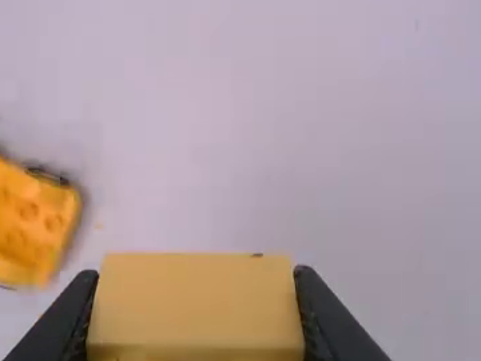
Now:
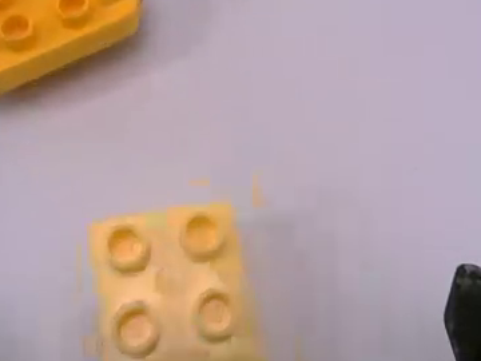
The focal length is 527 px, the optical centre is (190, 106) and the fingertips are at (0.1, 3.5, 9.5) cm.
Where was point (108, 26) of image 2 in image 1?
[70, 221]
